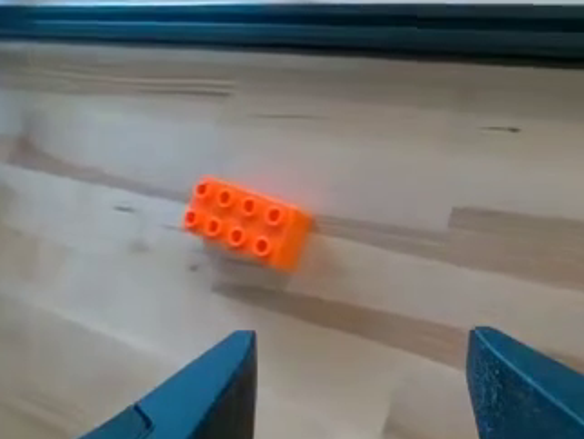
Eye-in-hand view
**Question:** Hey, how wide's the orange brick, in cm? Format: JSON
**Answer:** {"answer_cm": 3.1}

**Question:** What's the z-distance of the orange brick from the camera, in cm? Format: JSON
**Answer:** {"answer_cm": 30.0}

